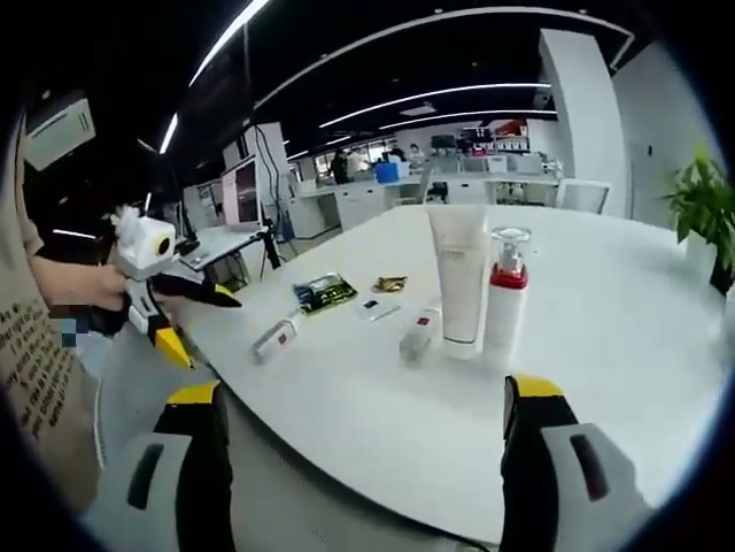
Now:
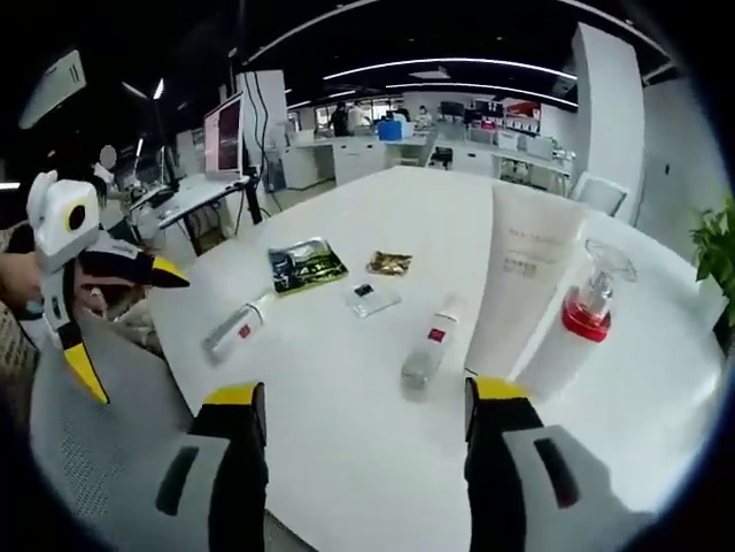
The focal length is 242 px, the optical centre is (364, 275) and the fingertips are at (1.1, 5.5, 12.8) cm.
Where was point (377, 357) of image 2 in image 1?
[383, 347]
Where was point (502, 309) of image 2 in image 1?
[450, 287]
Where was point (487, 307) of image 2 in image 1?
[443, 290]
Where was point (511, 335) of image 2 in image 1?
[463, 302]
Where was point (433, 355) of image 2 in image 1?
[422, 335]
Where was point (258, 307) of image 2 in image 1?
[292, 321]
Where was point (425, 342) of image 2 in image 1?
[415, 326]
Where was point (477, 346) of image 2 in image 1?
[446, 319]
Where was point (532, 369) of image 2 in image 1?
[488, 325]
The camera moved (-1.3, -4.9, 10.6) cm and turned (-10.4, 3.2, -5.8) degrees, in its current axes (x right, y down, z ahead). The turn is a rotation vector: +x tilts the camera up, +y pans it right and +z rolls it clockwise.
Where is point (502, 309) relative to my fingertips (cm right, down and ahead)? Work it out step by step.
In image 1: (450, 287)
Lens distortion: too large to triangulate
Estimated depth ≈ 14.4 cm
Right of the camera ≈ 9.3 cm
Down from the camera ≈ 2.3 cm
From the fingertips = (right, down, depth) - fingertips = (9.3, 2.3, 14.4) - (1.1, 5.5, 12.8) = (8.2, -3.2, 1.6) cm
Between the fingers? no
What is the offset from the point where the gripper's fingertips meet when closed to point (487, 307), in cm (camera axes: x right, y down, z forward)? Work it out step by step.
In image 1: (443, 290)
Lens distortion: too large to triangulate
Estimated depth ≈ 15.4 cm
Right of the camera ≈ 8.6 cm
Down from the camera ≈ 2.2 cm
From the fingertips = (right, down, depth) - fingertips = (8.6, 2.2, 15.4) - (1.1, 5.5, 12.8) = (7.5, -3.3, 2.6) cm
Between the fingers? no
